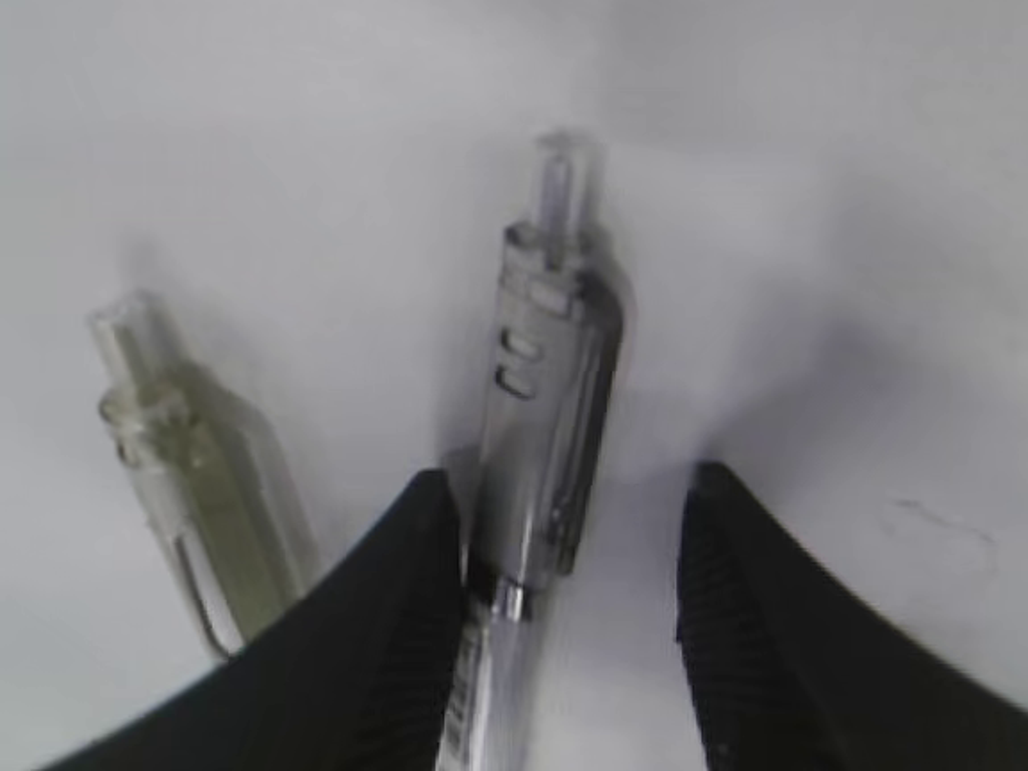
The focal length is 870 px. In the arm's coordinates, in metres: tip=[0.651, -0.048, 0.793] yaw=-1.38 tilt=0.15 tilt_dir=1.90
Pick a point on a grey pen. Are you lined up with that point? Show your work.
Grey pen: at (543, 382)
Where the gripper would land: (566, 492)
Error right in the picture ≈ -0.002 m
Error up in the picture ≈ 0.023 m
Picture right, in the arm's axes = (cos(yaw), sin(yaw)) = (cos(-1.38), sin(-1.38)) = (0.190, -0.982)
Picture up, in the arm's axes = (-sin(yaw), cos(yaw)) = (0.982, 0.190)
Move = error right × picture right + error up × picture up = -0.002 × (0.190, -0.982) + 0.023 × (0.982, 0.190) = (0.022, 0.006) m
Goal = tip + move = (0.651, -0.048) + (0.022, 0.006) = (0.673, -0.042) m
Length of the move = √(0.022² + 0.006²) = 0.023 m
Lined up (within 0.02 m)? 0.023 ≥ 0.02, so no
